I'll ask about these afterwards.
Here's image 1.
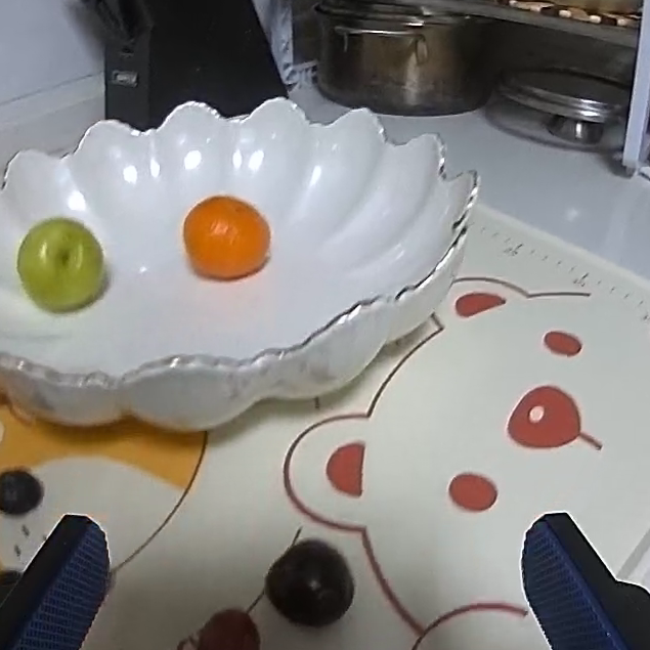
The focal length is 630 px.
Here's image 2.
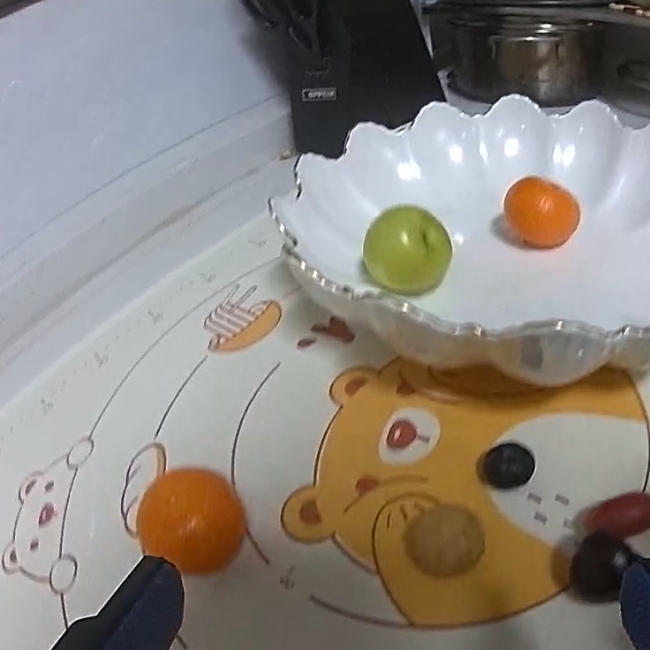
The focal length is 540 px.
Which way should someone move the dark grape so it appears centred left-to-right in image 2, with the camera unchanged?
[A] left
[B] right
A
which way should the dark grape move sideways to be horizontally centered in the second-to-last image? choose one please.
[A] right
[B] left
A
